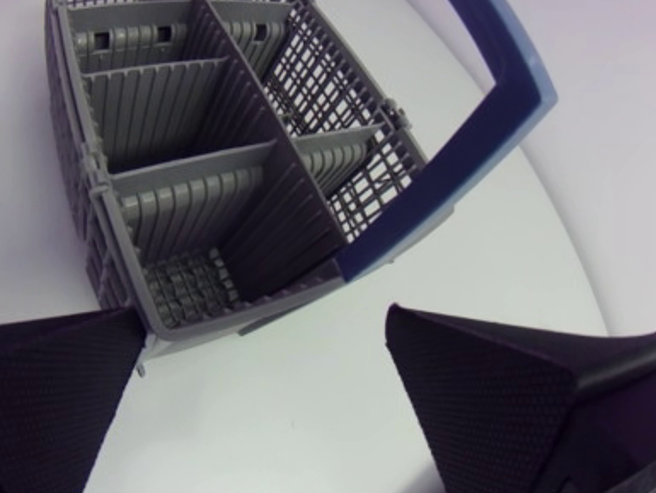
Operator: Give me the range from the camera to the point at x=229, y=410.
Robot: 20.7cm
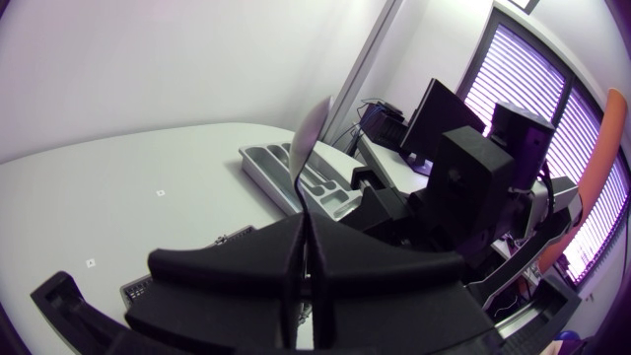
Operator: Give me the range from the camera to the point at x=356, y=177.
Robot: 18.5cm
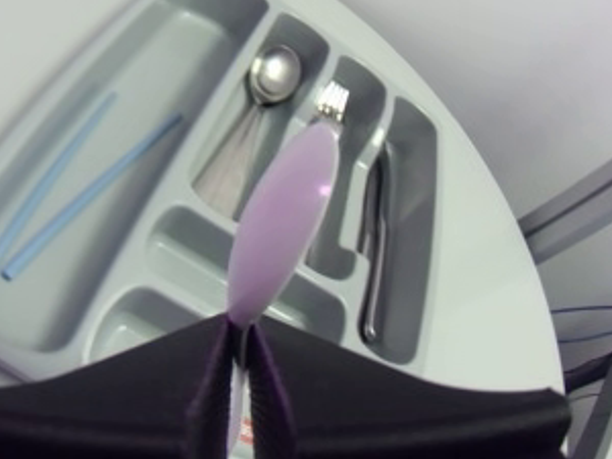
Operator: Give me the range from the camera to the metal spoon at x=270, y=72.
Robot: 38.0cm
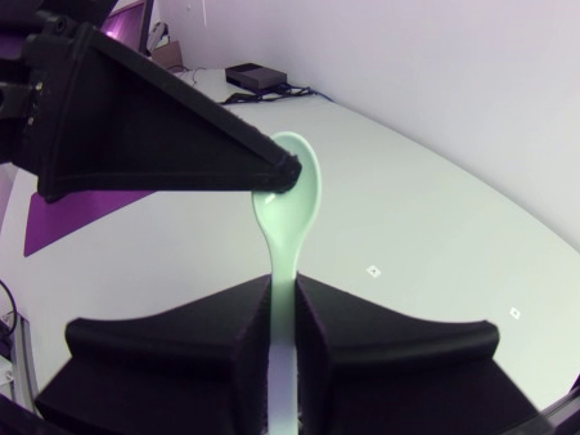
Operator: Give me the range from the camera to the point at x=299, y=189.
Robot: 10.1cm
